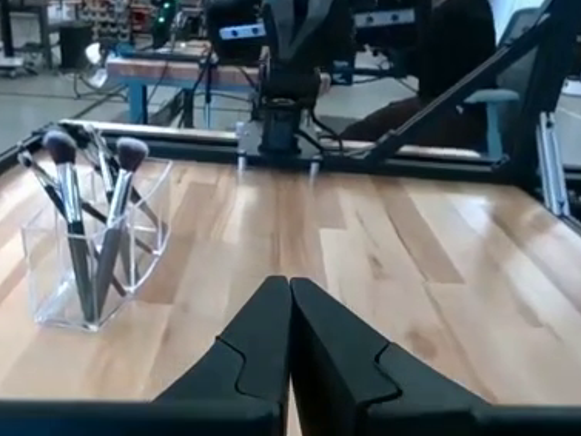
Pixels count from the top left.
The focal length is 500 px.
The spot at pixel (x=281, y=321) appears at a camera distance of 0.081 m.
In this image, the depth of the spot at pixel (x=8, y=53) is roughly 4.374 m.
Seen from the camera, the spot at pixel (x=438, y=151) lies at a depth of 0.829 m.
